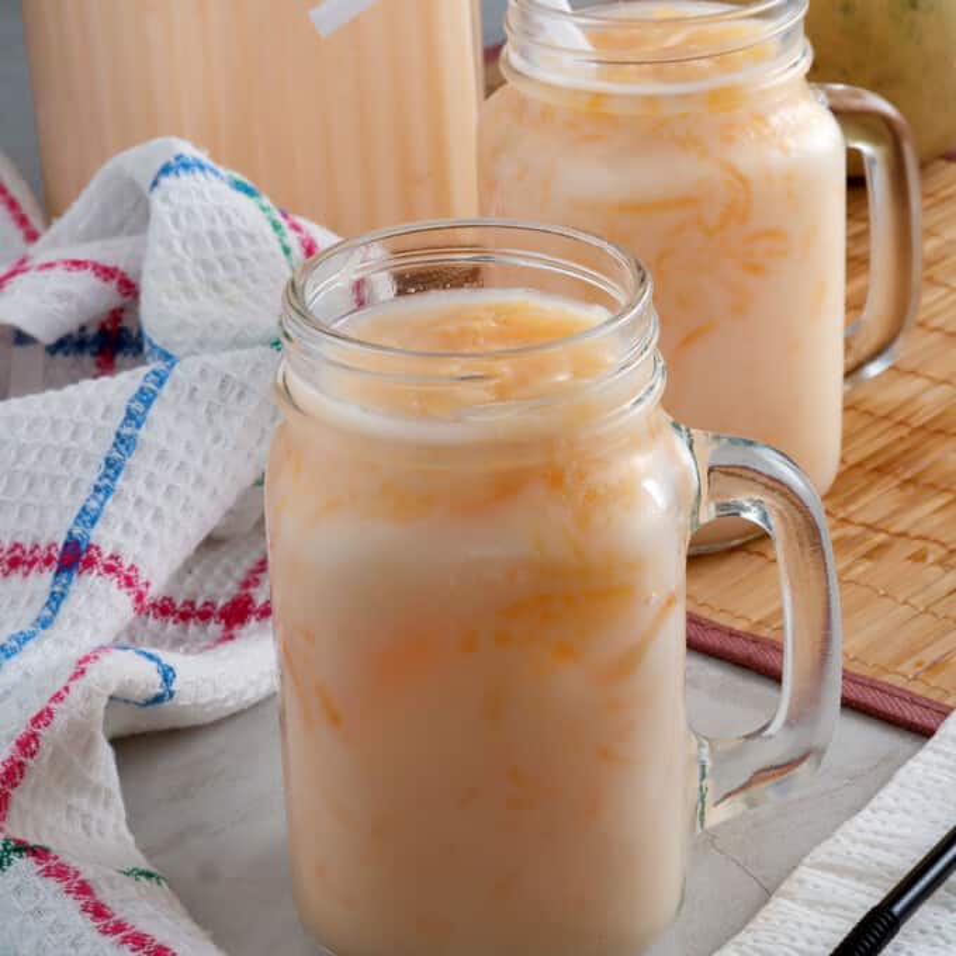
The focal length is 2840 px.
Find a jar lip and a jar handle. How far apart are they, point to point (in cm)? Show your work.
Jar lip: pixel (366, 269), depth ≈ 55.6 cm
Jar handle: pixel (804, 623), depth ≈ 55.9 cm
Offset across the image ≈ 11.1 cm
Depth offset = 55.9 - 55.6 = 0.3 cm
Total distance = sqrt(offset across the image^2 + depth offset^2) = sqrt(11.1^2 + 0.3^2) = 11.1 cm
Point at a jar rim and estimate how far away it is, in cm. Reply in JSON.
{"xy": [467, 369], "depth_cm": 50.6}
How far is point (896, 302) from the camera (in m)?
0.748
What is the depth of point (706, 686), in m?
0.633
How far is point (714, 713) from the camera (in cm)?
62.2
